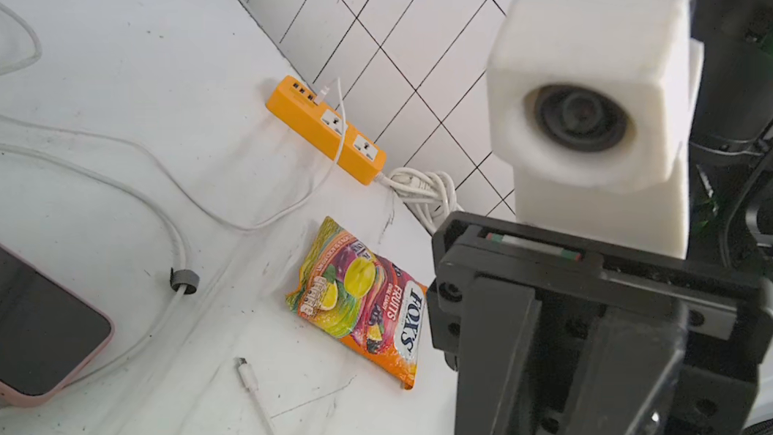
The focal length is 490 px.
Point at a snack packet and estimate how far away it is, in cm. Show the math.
Location: (358, 294)
Edges: (304, 259), (418, 338)
Size in pixels = sqrt((418 - 304)^2 + (338 - 259)^2) = 139 px
Real size ≈ 14.1 cm
Distance from the camera = focal length * real size / size in pixels = 490 * 14.1 / 139 = 49.7 cm
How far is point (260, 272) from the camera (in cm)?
46.5
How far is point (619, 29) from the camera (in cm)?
8.8
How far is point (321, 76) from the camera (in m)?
0.750
